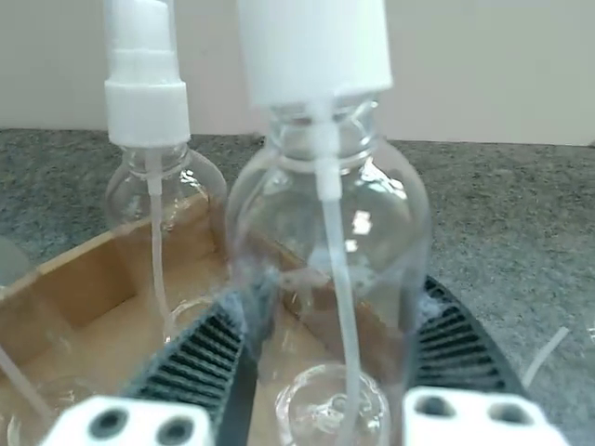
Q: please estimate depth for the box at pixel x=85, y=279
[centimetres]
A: roughly 20.2 centimetres
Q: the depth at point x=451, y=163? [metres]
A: roughly 0.323 metres
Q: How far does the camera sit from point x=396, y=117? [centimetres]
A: roughly 31.6 centimetres
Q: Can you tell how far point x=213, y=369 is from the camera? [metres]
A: roughly 0.095 metres
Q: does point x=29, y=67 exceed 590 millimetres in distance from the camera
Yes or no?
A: no
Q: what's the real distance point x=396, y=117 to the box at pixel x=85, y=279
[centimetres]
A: roughly 23.5 centimetres
